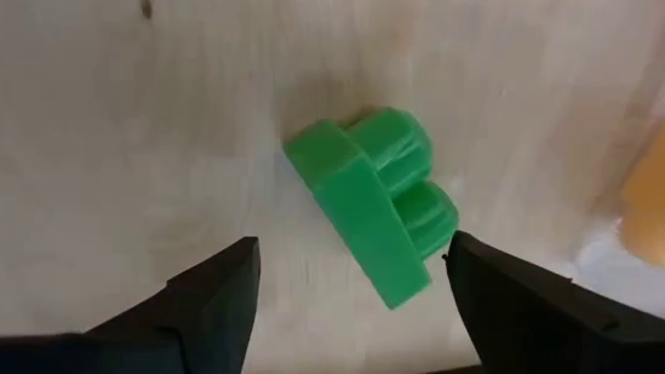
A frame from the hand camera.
depth from camera for the surface at (x=458, y=299)
[inches] Digits only.
Answer: 4
Check: the surface at (x=585, y=42) nearer than 10 inches to camera?
Answer: Yes.
Could you estimate how far the surface at (x=307, y=144) is from the camera in inches? Digits only.
Answer: 5
the depth at the surface at (x=477, y=16) in inches? Digits only.
Answer: 5
What is the Euclidean distance between the surface at (x=585, y=42) and the surface at (x=477, y=16) in inches? Digits only.
Answer: 2
Work out how far the surface at (x=95, y=171) is from the surface at (x=307, y=144). [inches] Digits only.
Answer: 3
I'm checking: the surface at (x=414, y=36) further than 3.8 inches from the camera?
Answer: Yes.
what depth is the surface at (x=456, y=3) at
[inches] Digits only.
Answer: 5
